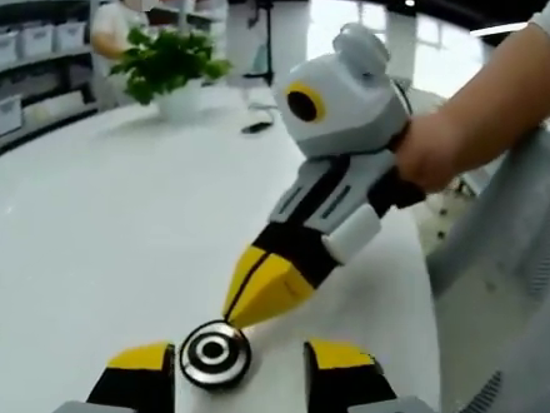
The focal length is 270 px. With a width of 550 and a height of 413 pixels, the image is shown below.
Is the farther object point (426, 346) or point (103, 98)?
point (103, 98)

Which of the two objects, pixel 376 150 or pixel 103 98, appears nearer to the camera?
pixel 376 150

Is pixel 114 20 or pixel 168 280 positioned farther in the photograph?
pixel 114 20

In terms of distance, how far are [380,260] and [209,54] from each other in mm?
710

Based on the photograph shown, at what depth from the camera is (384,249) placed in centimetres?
26.8

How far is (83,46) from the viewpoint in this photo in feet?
4.962

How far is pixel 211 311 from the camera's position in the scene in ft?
0.609

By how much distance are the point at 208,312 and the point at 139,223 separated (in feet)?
0.502

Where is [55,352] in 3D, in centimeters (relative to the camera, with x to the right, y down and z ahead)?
(-15.8, 10.7, 12.2)

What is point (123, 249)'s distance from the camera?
23.4cm

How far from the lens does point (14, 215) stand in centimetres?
26.2

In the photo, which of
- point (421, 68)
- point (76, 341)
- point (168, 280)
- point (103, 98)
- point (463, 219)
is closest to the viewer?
point (76, 341)

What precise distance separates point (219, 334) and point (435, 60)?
17.084 feet

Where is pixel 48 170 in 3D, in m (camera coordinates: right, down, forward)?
(-0.481, -0.087, 0.414)

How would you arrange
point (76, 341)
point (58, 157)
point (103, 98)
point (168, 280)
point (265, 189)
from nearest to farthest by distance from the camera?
point (76, 341) < point (168, 280) < point (265, 189) < point (58, 157) < point (103, 98)

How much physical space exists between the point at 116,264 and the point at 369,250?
0.254 metres

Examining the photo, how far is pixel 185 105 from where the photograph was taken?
72.2cm

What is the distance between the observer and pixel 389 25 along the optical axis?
11.691 feet

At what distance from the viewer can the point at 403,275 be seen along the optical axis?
23.5cm

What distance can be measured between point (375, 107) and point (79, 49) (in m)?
2.492

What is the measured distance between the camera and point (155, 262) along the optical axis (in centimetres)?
22.5

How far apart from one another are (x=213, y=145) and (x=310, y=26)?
4.521 meters

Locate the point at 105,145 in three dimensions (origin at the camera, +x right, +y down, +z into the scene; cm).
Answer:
(-41.0, -15.7, 54.6)
